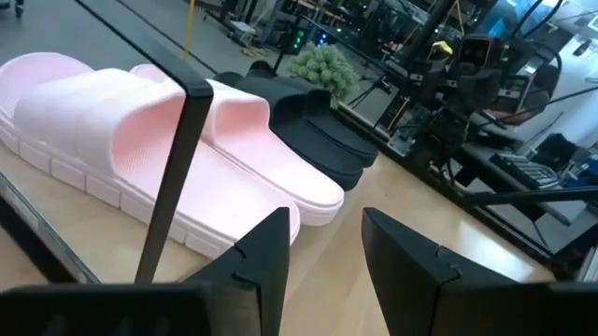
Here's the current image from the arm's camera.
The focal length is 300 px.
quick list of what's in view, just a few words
pink slides, black slides, green plant, wooden tabletop, robot gear, cables
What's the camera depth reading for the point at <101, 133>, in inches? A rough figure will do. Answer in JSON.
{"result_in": 7}
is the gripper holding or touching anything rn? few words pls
no, nothing between the fingers
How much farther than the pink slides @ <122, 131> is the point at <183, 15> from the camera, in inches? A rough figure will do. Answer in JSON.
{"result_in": 136}
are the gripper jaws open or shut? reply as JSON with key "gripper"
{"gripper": "open"}
